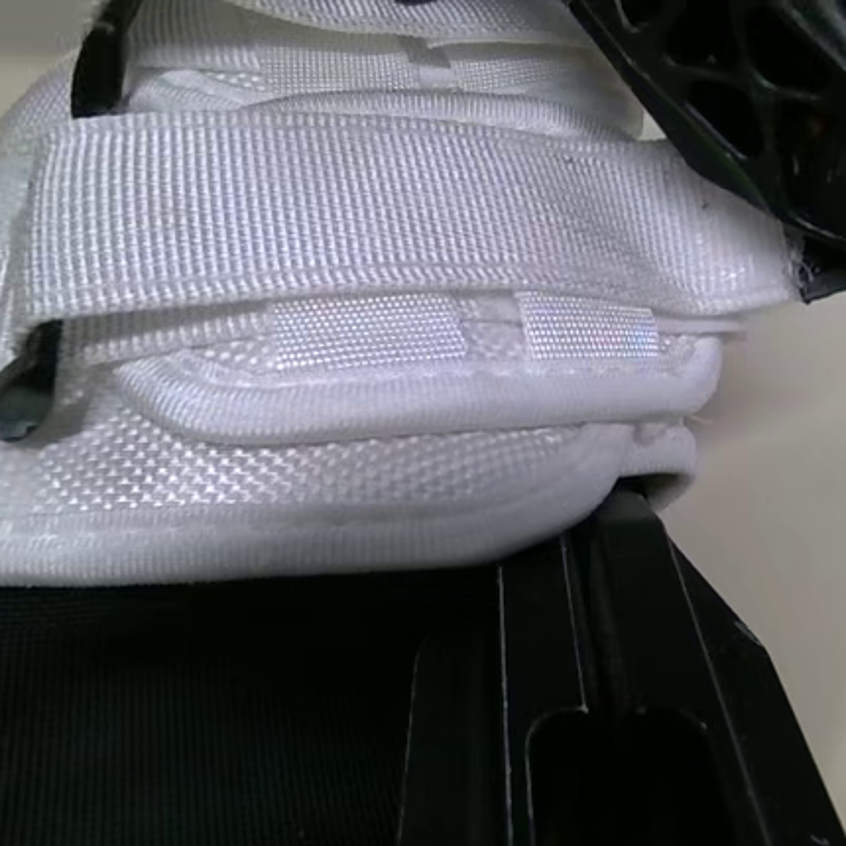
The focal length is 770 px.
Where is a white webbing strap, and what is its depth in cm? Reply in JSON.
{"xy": [156, 211], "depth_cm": 6.9}
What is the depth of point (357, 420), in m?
0.069
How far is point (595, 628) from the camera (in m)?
0.065
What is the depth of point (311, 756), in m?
0.078
